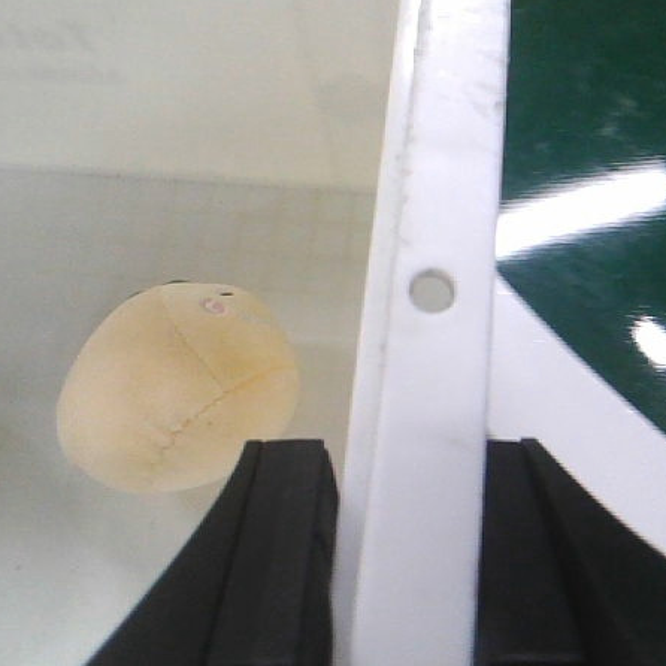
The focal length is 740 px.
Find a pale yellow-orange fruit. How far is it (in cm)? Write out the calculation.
Pixel: (185, 375)
Opposite edges: (75, 462), (272, 317)
Span in pixels = √((272 − 75)² + (462 − 317)²) = 245 px
True span ≈ 8.3 cm
Depth = focal length × true span / span in pixels = 740 × 8.3 / 245 = 25.1 cm
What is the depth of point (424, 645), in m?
0.077
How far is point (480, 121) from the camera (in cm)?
11.3
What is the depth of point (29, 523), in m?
0.310
